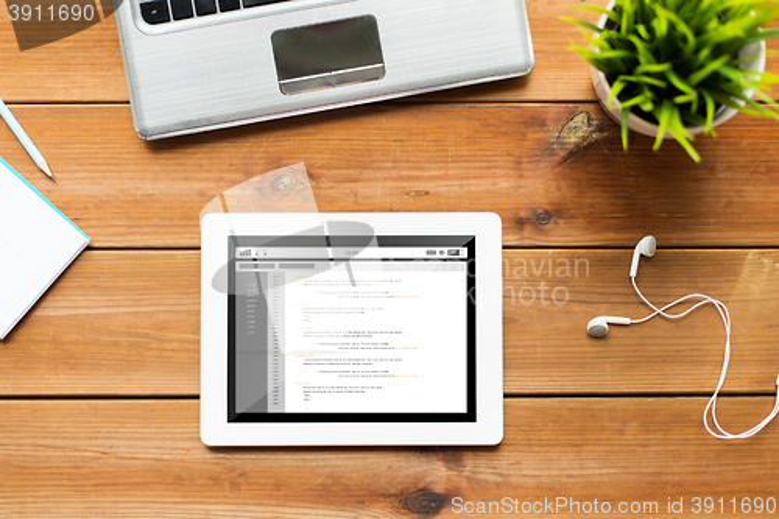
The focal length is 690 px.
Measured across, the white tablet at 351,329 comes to 186 mm.
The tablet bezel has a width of 186 mm.
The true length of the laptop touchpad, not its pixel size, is 83 mm.
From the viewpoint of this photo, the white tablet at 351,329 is 551 mm away.
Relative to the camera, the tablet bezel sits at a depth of 552 mm.
